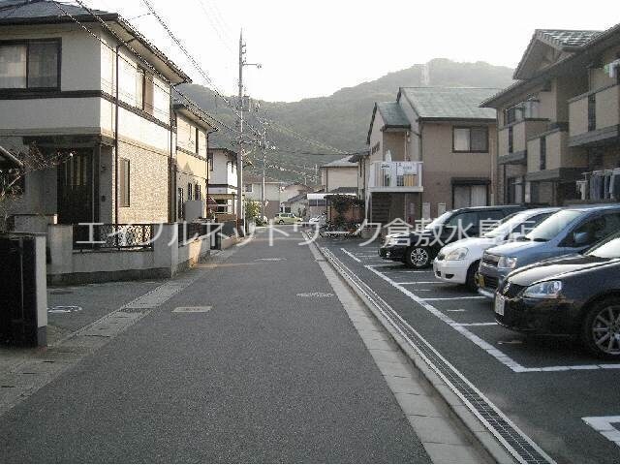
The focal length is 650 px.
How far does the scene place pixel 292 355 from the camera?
26.0ft

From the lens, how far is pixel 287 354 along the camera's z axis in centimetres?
796

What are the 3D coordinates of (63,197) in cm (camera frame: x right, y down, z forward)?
(-724, -104, 1920)

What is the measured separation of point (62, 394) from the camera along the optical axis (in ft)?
20.2

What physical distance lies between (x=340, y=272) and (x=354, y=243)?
16843 millimetres

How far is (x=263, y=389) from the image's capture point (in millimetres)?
6273

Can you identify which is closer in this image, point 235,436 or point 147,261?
point 235,436

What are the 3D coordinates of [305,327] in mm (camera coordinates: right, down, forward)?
(-66, 1441, 9875)

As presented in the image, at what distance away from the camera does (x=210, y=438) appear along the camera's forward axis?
4.86 metres

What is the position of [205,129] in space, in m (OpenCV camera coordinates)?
(-5.72, -5.66, 35.91)

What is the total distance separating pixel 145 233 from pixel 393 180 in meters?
19.3

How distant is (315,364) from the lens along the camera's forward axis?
24.3 feet

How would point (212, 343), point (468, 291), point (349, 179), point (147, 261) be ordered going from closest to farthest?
point (212, 343) → point (468, 291) → point (147, 261) → point (349, 179)

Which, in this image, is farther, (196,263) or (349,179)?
(349,179)

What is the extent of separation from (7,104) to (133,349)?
41.7 feet

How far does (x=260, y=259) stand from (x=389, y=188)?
38.7ft

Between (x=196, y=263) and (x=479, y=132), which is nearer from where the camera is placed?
(x=196, y=263)

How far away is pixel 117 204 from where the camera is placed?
741 inches

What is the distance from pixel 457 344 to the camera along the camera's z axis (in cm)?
849

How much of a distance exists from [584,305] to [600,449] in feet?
9.60

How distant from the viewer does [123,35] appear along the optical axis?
62.0 feet

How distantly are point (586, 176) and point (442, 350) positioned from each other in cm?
1405

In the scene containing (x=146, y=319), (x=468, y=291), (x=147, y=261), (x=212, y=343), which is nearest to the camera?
(x=212, y=343)
